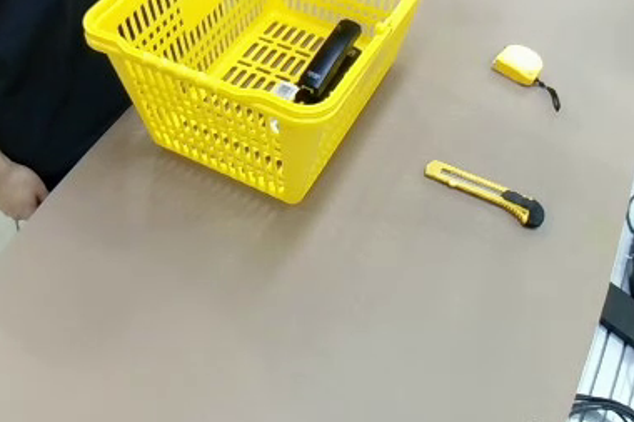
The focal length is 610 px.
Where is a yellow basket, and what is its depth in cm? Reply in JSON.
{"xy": [222, 17], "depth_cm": 68.4}
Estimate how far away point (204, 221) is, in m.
0.63
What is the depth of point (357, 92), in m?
0.58
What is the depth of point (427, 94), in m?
0.73
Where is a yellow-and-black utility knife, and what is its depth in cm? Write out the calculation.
Location: (523, 207)
Opposite edges: (430, 162), (543, 219)
Size in pixels = sqrt((543 - 430)^2 + (219 - 162)^2) = 127 px
Real size ≈ 14.4 cm
Depth = focal length * real size / size in pixels = 610 * 14.4 / 127 = 69.2 cm
